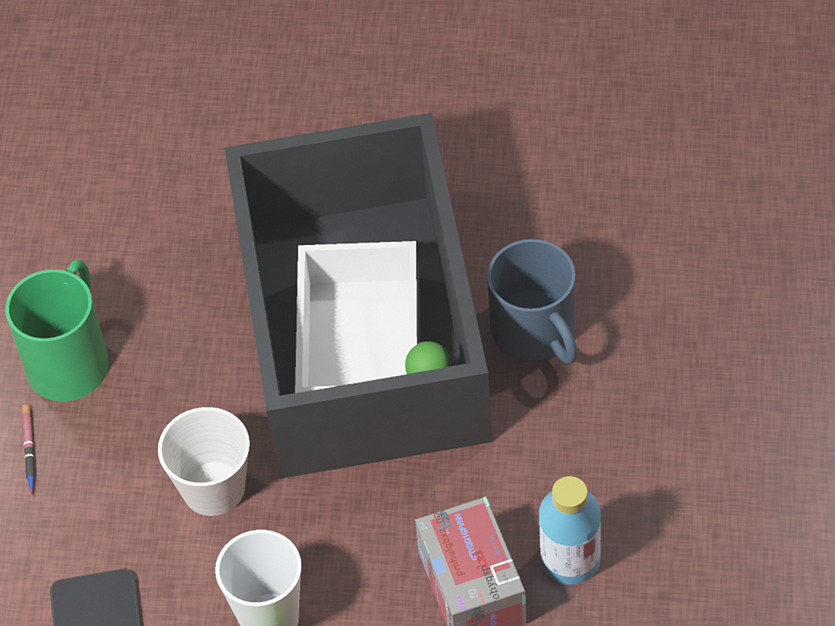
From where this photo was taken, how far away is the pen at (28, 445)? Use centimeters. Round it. roughly 246 centimeters
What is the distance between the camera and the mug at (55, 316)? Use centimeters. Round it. roughly 251 centimeters
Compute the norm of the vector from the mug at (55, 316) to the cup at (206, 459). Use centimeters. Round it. roughly 21 centimeters
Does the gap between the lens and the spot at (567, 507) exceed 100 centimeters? yep
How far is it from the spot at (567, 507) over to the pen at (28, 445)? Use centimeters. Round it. roughly 53 centimeters
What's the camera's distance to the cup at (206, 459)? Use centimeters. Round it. roughly 244 centimeters
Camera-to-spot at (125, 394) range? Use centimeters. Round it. roughly 250 centimeters
